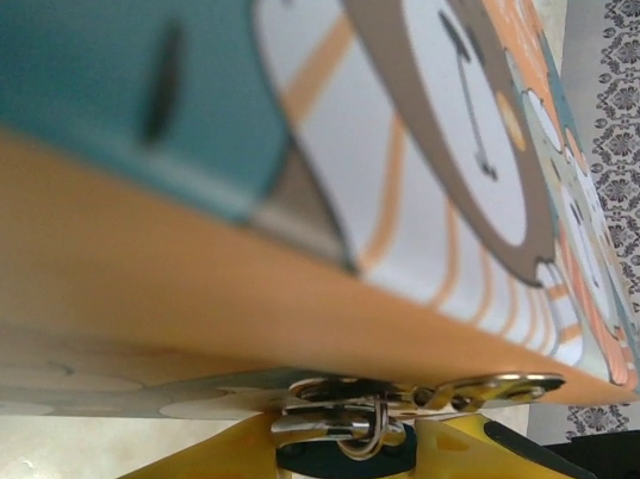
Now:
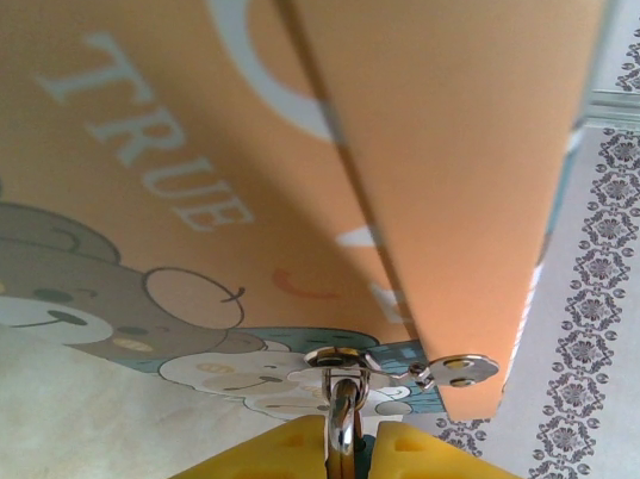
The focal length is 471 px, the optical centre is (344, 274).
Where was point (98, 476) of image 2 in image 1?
hidden
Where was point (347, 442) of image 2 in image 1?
moved
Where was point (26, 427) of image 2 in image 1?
[138, 454]
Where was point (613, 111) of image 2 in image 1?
out of view
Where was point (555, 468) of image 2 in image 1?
out of view
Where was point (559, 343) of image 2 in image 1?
out of view
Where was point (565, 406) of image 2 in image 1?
out of view
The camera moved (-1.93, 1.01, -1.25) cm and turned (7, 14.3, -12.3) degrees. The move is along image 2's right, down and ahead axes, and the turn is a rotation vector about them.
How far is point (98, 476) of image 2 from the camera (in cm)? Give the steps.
In image 1: hidden, so can't triangulate
Estimated depth ≈ 15.1 cm
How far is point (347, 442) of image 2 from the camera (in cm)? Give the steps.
In image 1: it moved, so can't triangulate
Estimated depth ≈ 7.1 cm
